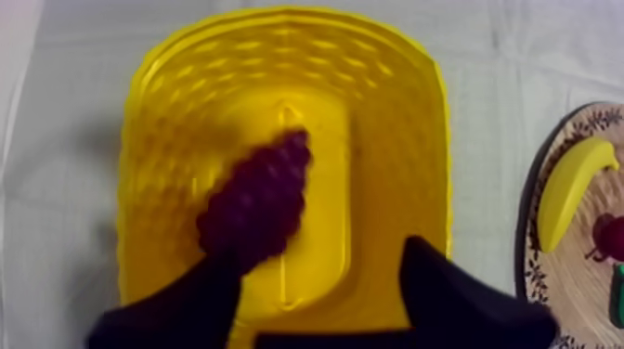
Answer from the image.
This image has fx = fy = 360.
Question: What's the distance from my viewpoint to pixel (106, 225) in inches? Return JSON.
Answer: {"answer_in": 11.7}

Question: Estimate depth: pixel (598, 239). Give it in inches. Return JSON.
Answer: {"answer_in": 12.1}

Question: Give me the depth of pixel (201, 54). Give it in inches. Return JSON.
Answer: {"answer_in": 8.8}

Question: Which is nearer in depth, pixel (256, 129) or pixel (433, 183)? Return JSON.
Answer: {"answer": "pixel (433, 183)"}

Question: Is pixel (72, 105) more than 21 inches from where the picture was taken? Return JSON.
Answer: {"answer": false}

Question: How much distance lies between pixel (72, 105) and pixel (201, 54), point to point in inches? Return JSON.
Answer: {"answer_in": 7.4}

